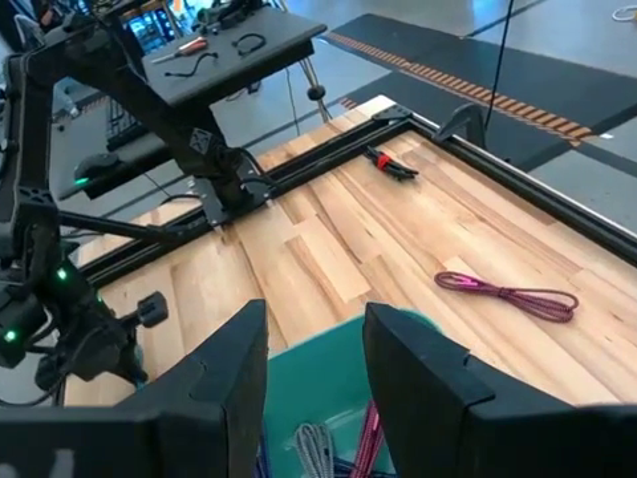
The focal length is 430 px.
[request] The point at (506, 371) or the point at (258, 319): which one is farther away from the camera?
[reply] The point at (506, 371).
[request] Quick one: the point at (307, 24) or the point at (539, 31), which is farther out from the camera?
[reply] The point at (539, 31).
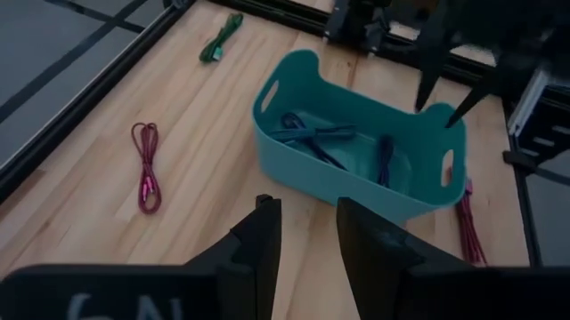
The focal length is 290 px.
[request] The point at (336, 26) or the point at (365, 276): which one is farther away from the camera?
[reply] The point at (336, 26).
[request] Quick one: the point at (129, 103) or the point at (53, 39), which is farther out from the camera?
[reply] The point at (53, 39).
